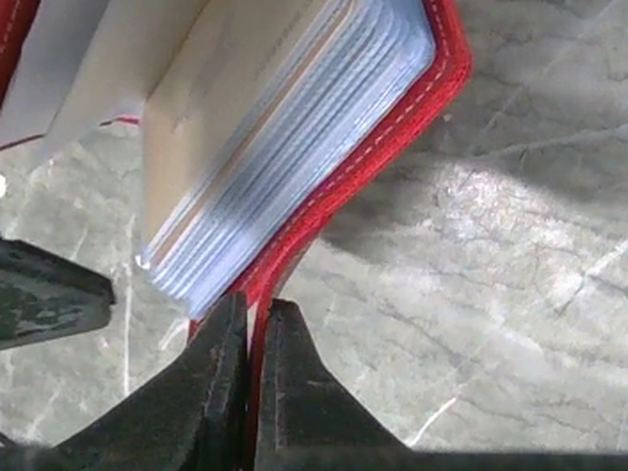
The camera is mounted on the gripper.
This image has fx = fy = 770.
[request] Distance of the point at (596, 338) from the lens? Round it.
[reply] 19 cm
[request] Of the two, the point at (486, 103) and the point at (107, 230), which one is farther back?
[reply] The point at (107, 230)
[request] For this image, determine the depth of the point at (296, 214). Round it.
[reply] 16 cm
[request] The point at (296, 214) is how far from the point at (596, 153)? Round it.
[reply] 7 cm
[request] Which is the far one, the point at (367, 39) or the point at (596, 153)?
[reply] The point at (596, 153)
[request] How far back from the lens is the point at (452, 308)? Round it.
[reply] 20 cm
